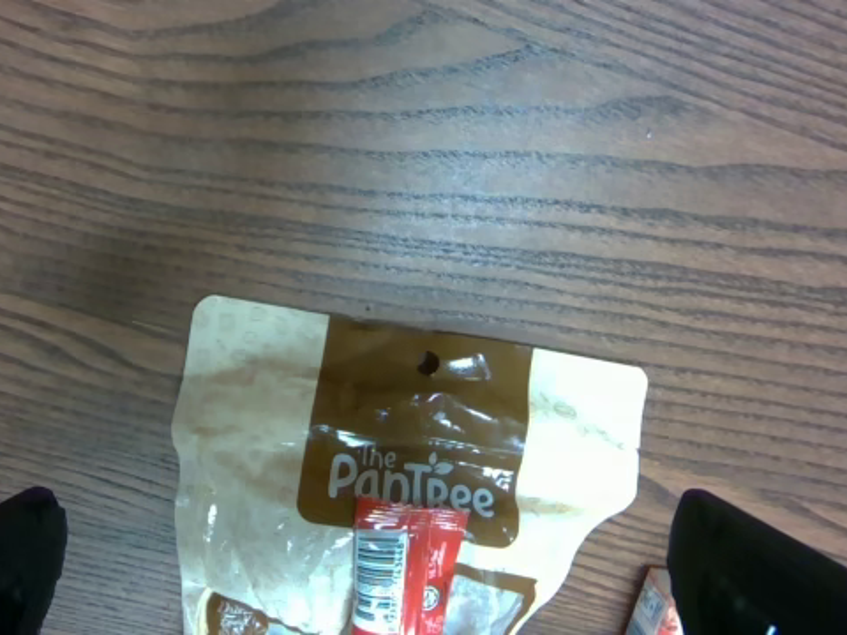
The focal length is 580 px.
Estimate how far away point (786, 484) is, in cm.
21.4
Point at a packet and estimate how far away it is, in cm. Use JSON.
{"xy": [341, 408], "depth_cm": 18.1}
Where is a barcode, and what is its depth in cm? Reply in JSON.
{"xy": [380, 545], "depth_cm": 17.2}
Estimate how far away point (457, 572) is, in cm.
17.7
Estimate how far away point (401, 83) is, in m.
0.18
